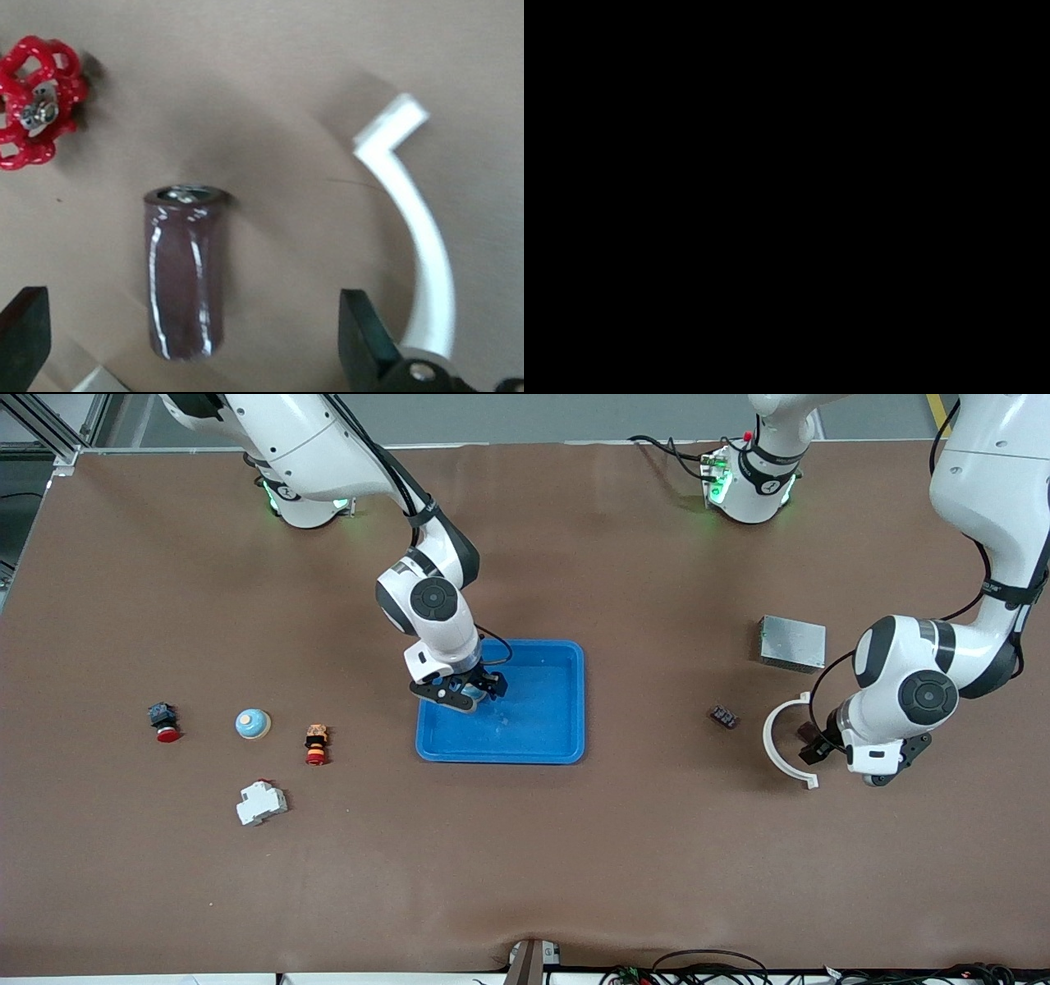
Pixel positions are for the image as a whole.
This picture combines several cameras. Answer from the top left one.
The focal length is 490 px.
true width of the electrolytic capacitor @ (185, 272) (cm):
3.1
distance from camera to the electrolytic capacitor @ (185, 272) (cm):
18.2
